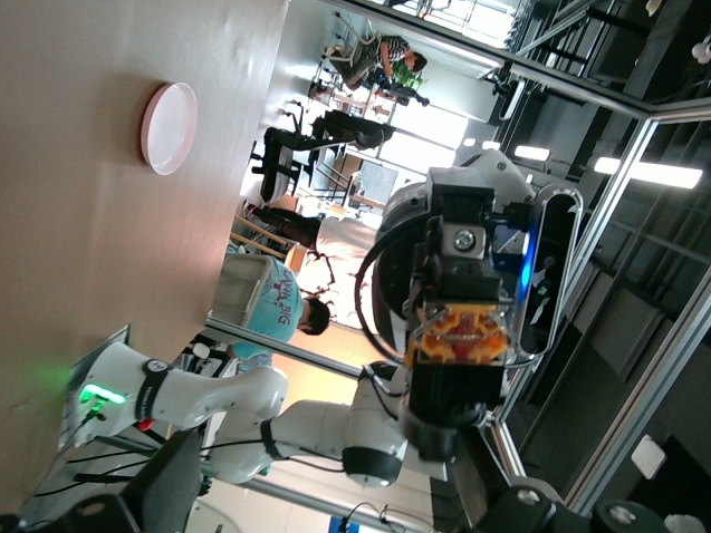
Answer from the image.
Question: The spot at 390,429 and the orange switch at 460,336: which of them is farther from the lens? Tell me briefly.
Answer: I'd go with the spot at 390,429.

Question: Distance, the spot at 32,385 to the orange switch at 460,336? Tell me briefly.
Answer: Estimated: 0.817 m.

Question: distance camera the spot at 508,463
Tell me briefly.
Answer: 1.284 m or so.

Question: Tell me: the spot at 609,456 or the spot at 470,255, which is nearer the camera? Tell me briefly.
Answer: The spot at 470,255 is the nearer one.

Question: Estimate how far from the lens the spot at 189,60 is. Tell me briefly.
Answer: 0.853 m.

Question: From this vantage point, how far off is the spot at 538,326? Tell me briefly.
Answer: Its depth is about 0.271 m.

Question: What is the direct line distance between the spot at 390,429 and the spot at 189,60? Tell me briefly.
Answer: It comes to 0.794 m.

